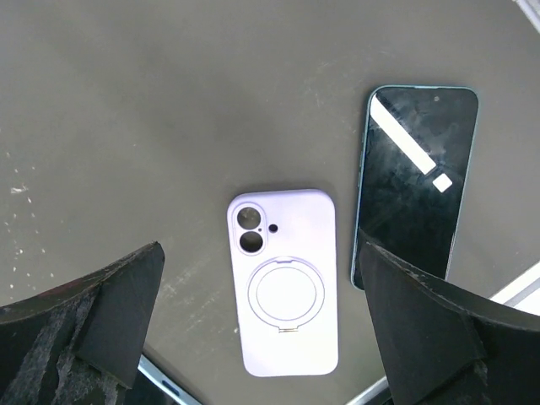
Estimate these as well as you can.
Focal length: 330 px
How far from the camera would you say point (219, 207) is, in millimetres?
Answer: 241 mm
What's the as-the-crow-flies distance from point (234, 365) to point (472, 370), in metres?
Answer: 0.241 m
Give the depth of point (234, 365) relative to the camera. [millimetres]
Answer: 276 mm
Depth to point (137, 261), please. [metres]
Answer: 0.120 m
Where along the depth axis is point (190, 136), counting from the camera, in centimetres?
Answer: 22.8 cm
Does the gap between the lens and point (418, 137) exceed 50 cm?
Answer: no
